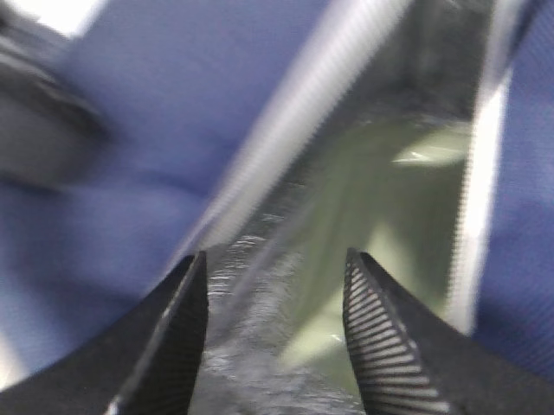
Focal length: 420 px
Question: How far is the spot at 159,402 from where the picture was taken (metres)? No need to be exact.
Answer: ~0.08 m

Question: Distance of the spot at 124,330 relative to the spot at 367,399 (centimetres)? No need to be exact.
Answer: ~6 cm

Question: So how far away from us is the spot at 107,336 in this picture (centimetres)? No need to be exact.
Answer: ~8 cm

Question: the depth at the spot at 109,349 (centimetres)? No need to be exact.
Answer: ~7 cm

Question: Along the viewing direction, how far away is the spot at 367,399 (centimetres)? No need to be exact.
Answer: ~10 cm

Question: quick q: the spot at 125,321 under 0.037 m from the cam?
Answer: nope

